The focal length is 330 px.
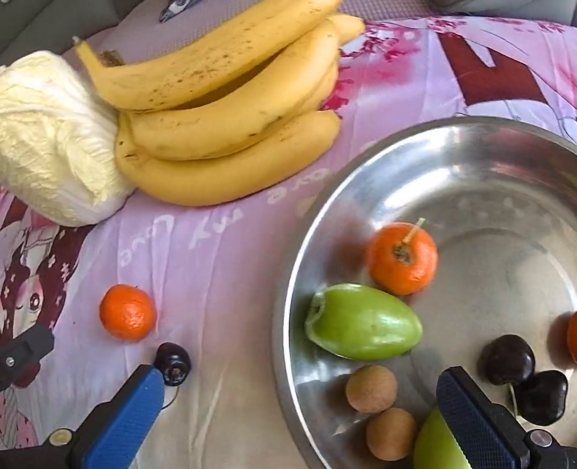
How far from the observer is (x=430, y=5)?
0.964ft

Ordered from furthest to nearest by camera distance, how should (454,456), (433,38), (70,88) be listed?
(433,38)
(70,88)
(454,456)

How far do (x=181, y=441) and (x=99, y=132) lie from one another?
0.216 m

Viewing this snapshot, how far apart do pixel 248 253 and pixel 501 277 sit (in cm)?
15.2

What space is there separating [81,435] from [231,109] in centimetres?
18.2

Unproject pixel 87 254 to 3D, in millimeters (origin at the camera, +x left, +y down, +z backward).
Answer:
(183, 13, -258)

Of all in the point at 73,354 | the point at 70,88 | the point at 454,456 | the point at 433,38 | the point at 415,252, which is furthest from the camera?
the point at 433,38

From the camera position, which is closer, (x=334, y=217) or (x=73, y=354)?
(x=334, y=217)

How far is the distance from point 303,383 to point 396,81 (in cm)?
23.1

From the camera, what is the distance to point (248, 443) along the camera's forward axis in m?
0.154

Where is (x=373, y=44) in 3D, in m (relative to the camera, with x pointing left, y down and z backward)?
(-0.078, -0.183, -0.270)

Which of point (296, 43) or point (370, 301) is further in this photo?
point (296, 43)

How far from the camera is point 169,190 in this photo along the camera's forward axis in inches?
8.80

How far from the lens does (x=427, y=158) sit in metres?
0.175

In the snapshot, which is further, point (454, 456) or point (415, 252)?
point (415, 252)

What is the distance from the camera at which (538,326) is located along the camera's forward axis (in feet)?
0.443

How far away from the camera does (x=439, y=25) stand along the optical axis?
262mm

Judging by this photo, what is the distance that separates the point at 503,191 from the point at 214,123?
18.1cm

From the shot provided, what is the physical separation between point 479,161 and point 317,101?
120mm

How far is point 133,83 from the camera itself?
17.6 cm

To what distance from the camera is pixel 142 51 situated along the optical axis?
417 mm

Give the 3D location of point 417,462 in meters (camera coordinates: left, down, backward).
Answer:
(-0.056, 0.098, -0.109)

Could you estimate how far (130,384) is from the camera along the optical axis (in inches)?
3.37
